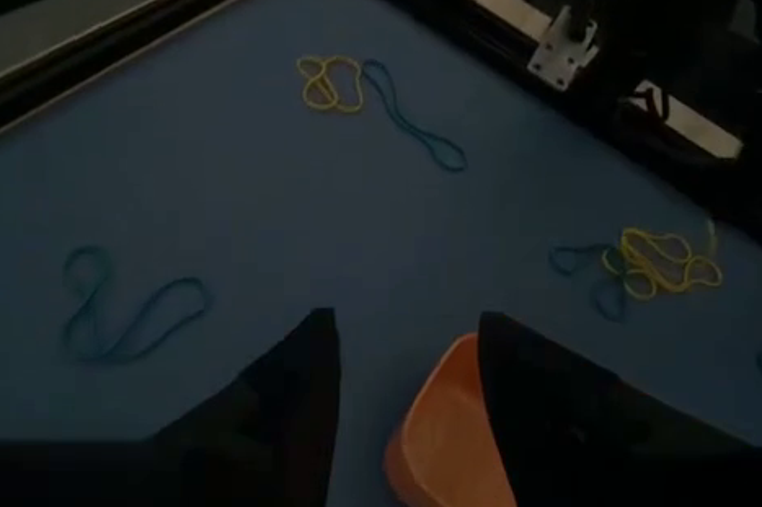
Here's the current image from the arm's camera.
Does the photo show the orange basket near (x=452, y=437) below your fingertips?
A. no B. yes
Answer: B. yes
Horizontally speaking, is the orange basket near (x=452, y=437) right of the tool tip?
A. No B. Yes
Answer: B. Yes
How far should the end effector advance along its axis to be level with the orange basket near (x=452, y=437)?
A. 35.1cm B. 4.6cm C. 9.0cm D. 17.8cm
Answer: D. 17.8cm
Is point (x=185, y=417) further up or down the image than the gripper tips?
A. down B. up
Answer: A. down
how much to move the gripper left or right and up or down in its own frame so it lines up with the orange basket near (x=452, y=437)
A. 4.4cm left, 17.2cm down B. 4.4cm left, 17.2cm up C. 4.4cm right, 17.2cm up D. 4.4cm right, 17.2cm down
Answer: D. 4.4cm right, 17.2cm down
